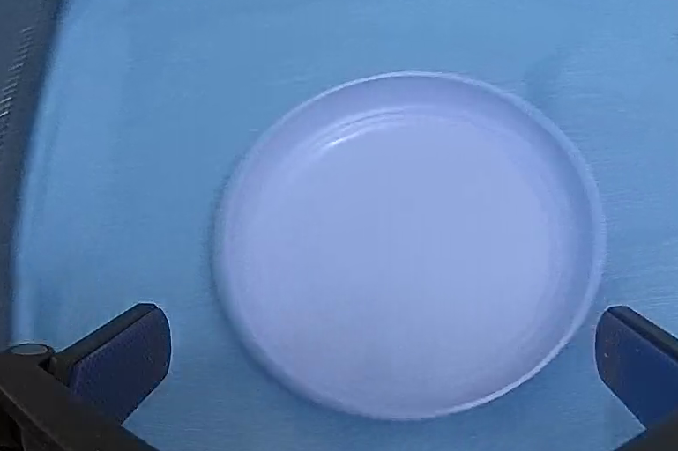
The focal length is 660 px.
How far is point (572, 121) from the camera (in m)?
0.397
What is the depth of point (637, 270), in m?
0.339
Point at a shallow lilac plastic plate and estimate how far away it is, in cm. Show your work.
Position in the image: (407, 234)
Edges: (212, 246), (602, 246)
Apparent size = 602 - 212 = 390 px
Physical size ≈ 20.5 cm
Depth = focal length * physical size / apparent size = 660 * 20.5 / 390 = 34.7 cm
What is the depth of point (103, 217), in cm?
37.5
